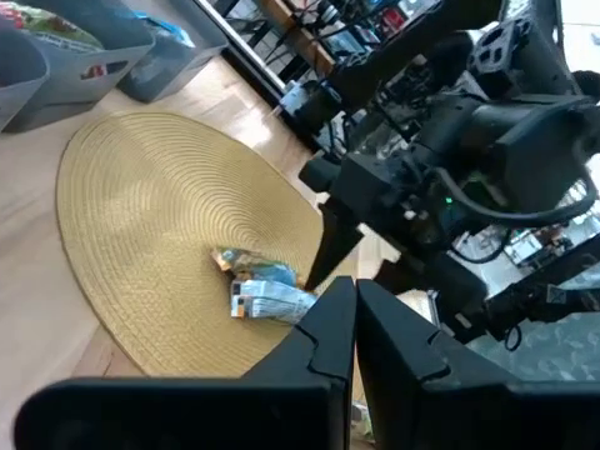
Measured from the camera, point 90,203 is 303 millimetres away.
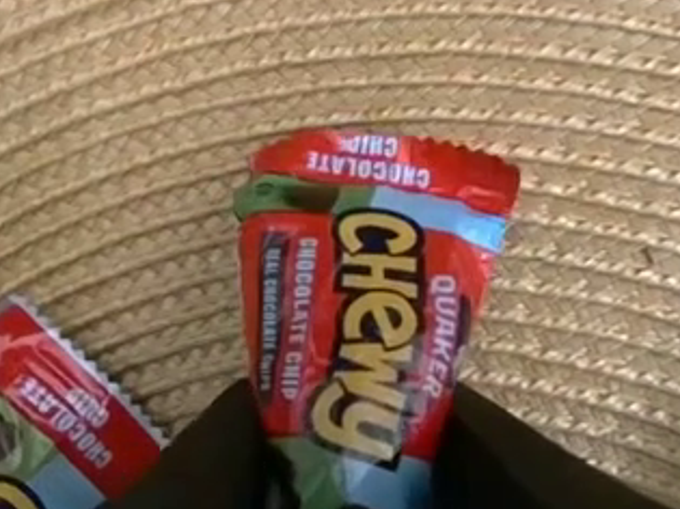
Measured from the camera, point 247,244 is 96 millimetres away.
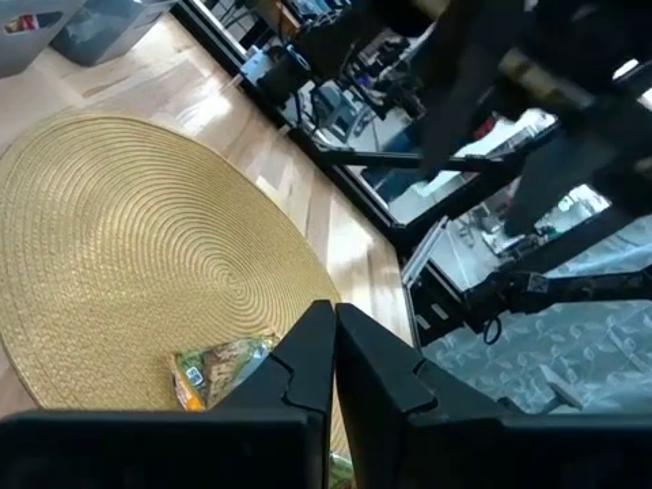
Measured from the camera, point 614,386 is 2081 millimetres away.
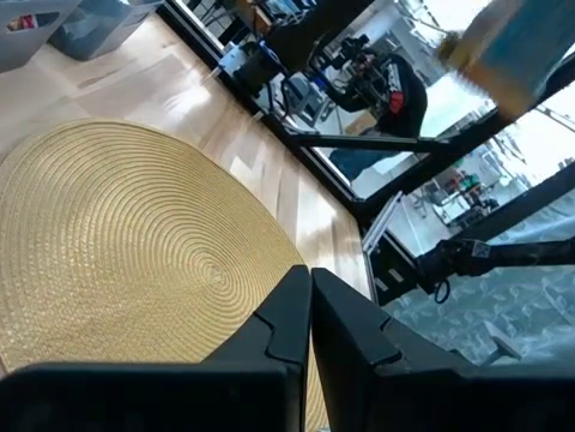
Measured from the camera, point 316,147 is 795 millimetres away.
